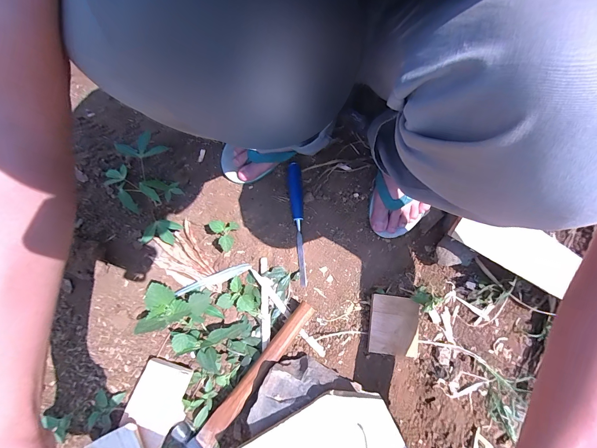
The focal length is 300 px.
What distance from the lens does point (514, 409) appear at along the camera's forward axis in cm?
47.0

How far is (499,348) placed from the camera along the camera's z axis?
51.2 cm

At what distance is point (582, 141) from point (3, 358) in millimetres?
376

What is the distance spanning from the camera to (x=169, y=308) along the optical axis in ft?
1.39

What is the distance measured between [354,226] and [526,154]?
0.43m

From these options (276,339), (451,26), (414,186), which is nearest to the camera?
(451,26)

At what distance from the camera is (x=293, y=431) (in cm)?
38.0

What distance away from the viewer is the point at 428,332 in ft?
1.68

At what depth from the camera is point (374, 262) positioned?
55.9cm

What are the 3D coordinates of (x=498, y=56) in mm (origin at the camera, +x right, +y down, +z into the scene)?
(96, -80, 142)

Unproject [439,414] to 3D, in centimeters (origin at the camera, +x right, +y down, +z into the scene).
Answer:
(21.9, 29.6, 46.2)

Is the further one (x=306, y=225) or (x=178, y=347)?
(x=306, y=225)

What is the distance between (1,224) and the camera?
0.688 ft

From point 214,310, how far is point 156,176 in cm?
24.5

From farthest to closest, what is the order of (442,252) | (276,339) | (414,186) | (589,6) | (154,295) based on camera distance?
(442,252)
(276,339)
(154,295)
(414,186)
(589,6)

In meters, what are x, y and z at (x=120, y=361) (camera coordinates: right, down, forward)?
(-0.276, 0.212, 0.460)

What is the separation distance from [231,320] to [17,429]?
29.2 centimetres

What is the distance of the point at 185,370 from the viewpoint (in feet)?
1.50

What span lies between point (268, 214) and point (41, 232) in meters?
0.34

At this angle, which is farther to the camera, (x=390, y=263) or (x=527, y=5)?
(x=390, y=263)

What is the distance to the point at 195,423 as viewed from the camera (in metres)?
0.44

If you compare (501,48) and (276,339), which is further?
(276,339)

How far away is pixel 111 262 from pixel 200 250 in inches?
5.16
